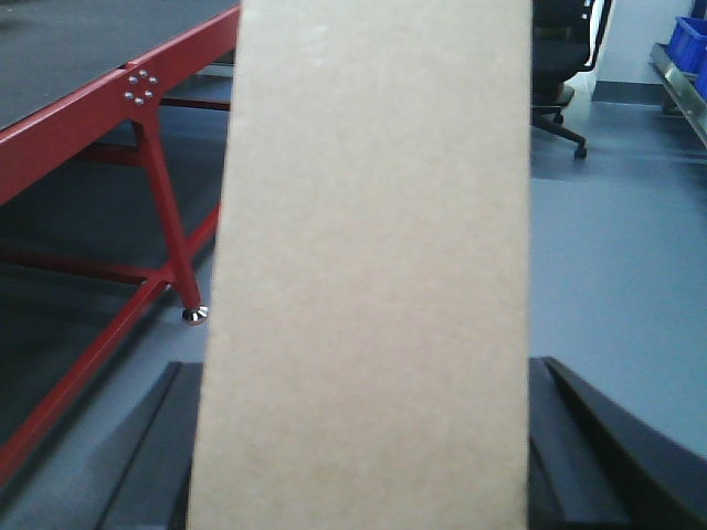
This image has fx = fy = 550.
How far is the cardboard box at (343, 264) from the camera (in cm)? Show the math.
True span: about 5.0 cm
Edges: (214, 263), (528, 266)
Span in pixels = sqrt((528 - 214)^2 + (266 - 263)^2) = 314 px
Depth = focal length * true span / span in pixels = 550 * 5.0 / 314 = 8.8 cm
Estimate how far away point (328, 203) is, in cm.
9.1
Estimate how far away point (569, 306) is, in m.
1.802
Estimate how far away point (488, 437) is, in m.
0.085
